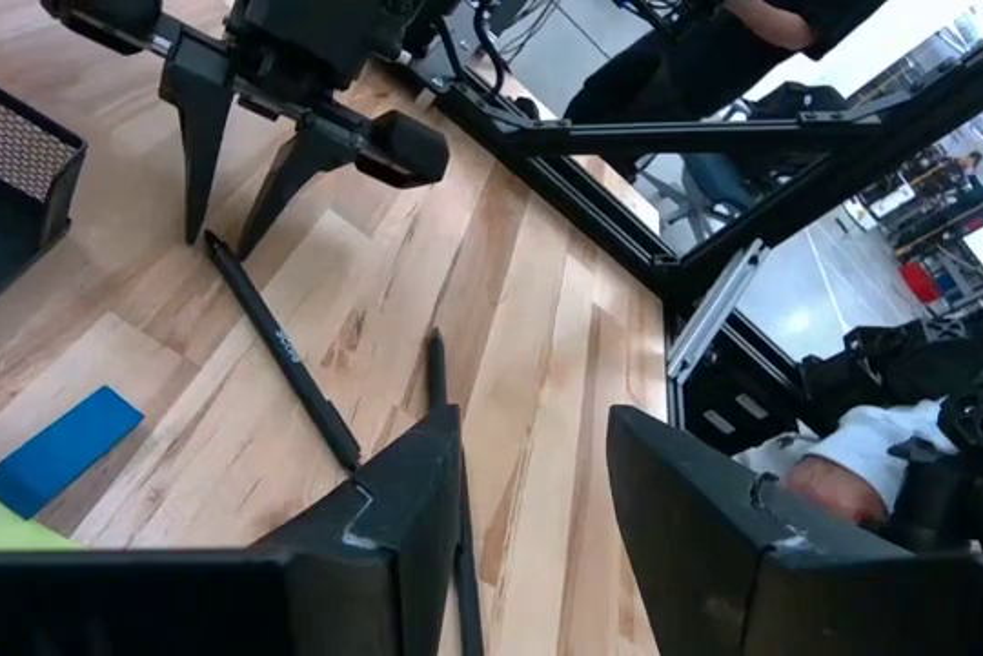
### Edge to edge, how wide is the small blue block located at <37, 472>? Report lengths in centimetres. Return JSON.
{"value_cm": 2.1}

